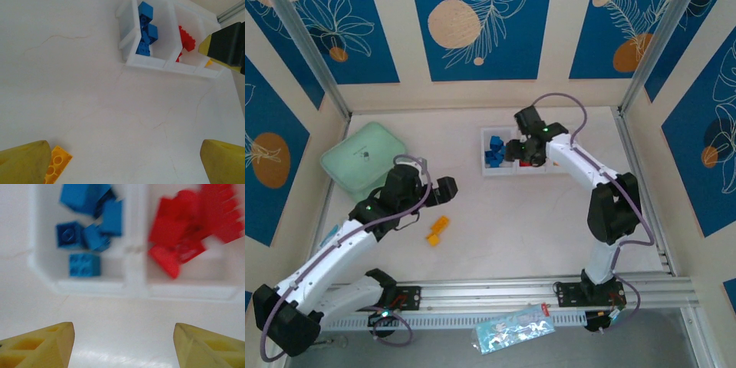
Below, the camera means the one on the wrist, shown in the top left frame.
side-to-side offset of the tray near <153, 63> from fingertips
Use millimetres. No need to be exact.
right 68 mm
How far ahead, along the approach direction, is the tray near <153, 63> from the gripper fingers in millimetres? No need to be exact.
276 mm
